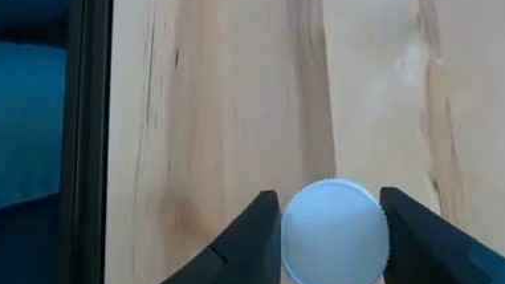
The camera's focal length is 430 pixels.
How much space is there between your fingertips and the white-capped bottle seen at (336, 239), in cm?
1.8 centimeters
